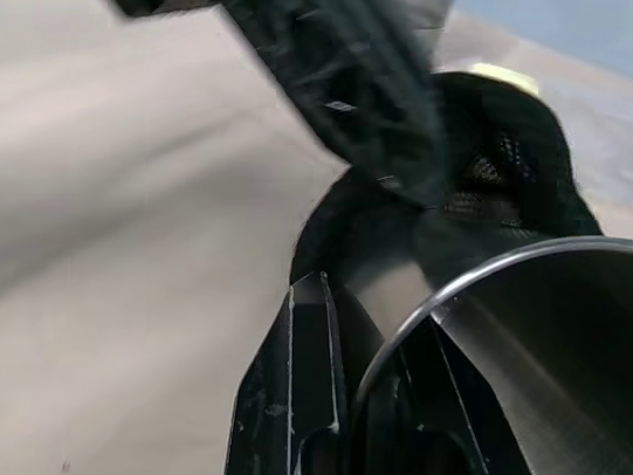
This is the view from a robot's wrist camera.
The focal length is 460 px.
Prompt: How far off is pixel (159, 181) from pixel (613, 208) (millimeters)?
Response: Around 297 mm.

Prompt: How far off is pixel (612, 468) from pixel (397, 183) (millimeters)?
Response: Around 67 mm.

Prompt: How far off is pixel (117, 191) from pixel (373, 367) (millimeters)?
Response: Around 213 mm.

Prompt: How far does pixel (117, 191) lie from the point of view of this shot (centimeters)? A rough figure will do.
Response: 24 cm.

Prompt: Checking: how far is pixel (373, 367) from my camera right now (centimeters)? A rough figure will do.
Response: The camera is 6 cm from pixel (373, 367).

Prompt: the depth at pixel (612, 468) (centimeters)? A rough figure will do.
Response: It's roughly 9 cm from the lens.

